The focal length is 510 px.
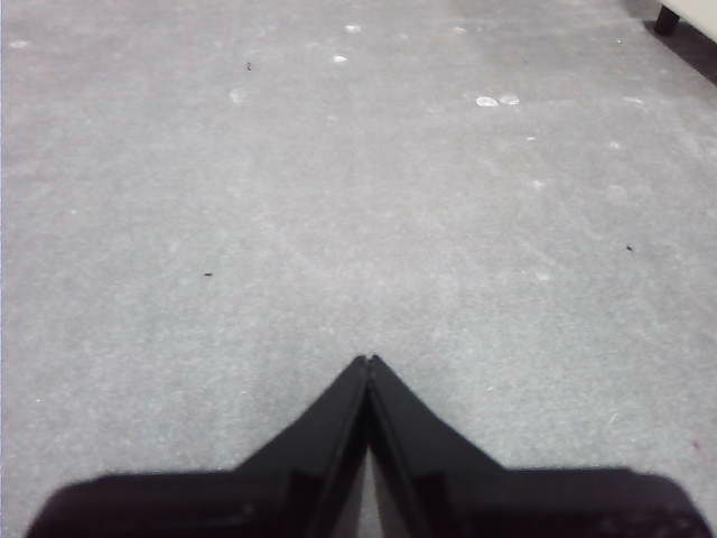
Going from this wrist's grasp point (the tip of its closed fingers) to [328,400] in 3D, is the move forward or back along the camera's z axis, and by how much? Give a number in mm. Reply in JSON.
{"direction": "back", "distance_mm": 20}

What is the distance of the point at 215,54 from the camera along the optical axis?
43.7 cm

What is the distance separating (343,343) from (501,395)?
7.0 centimetres

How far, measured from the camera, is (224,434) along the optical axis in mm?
194

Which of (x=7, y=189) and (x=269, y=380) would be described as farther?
(x=7, y=189)

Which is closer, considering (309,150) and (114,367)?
(114,367)

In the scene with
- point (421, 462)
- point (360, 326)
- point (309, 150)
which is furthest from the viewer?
point (309, 150)

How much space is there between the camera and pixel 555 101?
385mm

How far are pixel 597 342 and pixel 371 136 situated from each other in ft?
0.654

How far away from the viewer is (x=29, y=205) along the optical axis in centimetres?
28.9

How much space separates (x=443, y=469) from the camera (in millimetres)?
77

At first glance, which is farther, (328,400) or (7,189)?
(7,189)

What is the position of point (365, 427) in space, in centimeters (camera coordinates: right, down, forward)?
(0.0, 3.5, 11.4)

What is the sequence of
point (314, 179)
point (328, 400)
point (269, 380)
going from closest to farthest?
point (328, 400)
point (269, 380)
point (314, 179)

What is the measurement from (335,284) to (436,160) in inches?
4.94

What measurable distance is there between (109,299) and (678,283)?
0.276 metres

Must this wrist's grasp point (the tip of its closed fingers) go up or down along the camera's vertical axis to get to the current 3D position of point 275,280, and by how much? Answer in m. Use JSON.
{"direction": "up", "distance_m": 0.024}

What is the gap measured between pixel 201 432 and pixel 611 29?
50.7cm

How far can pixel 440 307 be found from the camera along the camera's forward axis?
0.788 ft

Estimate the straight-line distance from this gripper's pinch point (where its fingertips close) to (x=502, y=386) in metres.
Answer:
0.105

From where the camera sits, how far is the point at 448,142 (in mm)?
344

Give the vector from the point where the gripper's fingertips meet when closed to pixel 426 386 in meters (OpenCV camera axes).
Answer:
(0.024, 0.018, 0.087)

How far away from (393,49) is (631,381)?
348 millimetres

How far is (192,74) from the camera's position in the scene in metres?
0.410

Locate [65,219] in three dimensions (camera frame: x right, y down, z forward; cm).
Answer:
(-16.6, -2.8, 28.1)

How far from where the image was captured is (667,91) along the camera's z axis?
1.308 feet

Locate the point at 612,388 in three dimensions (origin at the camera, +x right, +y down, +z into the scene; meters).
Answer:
(0.101, 0.049, 0.210)
